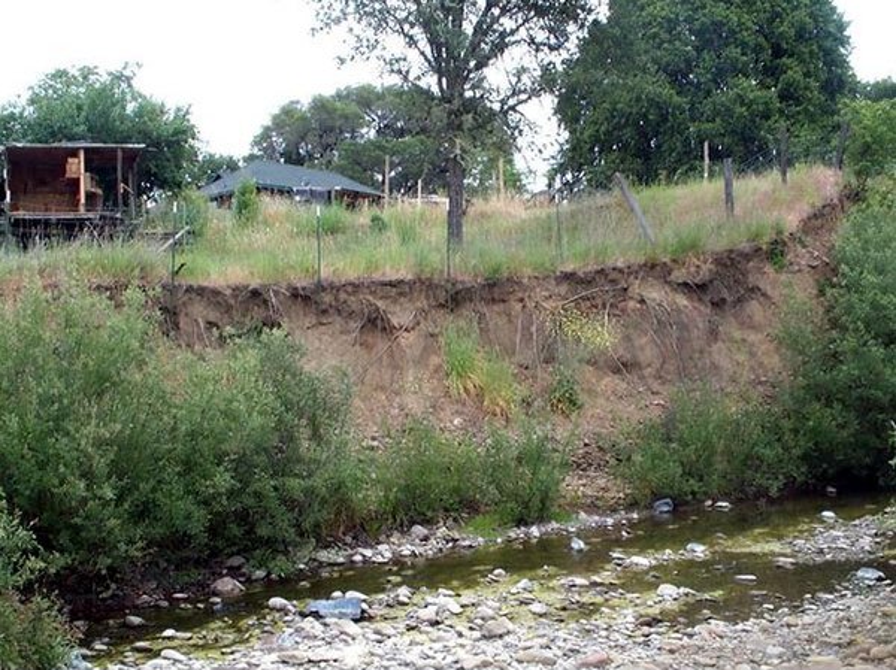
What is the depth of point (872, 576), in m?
12.344
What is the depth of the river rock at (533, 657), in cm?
948.4
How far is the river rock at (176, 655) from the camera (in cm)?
989.1
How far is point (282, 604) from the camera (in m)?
11.840
